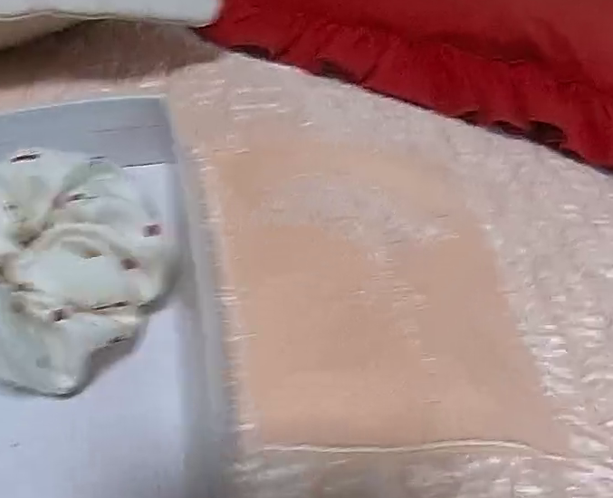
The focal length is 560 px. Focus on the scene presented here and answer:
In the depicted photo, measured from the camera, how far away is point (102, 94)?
272 mm

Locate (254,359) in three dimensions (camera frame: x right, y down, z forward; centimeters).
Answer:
(-1.5, 3.3, 16.4)

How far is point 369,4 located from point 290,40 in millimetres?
53

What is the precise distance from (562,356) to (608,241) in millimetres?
89

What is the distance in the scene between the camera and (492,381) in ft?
0.566

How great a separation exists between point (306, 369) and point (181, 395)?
0.038 meters

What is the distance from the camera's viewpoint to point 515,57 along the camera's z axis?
29.6 centimetres

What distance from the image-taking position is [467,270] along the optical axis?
0.681 ft

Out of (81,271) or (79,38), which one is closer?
(81,271)

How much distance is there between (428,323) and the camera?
0.606ft

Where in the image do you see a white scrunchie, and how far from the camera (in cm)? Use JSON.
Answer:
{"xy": [49, 276], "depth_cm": 13.9}

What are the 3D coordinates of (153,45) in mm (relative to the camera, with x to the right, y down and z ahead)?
(-81, -124, 310)

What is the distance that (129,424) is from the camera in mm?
142

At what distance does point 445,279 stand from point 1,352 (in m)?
0.150

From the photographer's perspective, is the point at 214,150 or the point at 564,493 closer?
the point at 564,493

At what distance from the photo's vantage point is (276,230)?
0.674 ft

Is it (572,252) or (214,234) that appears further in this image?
(572,252)

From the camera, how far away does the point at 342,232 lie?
21.0 centimetres
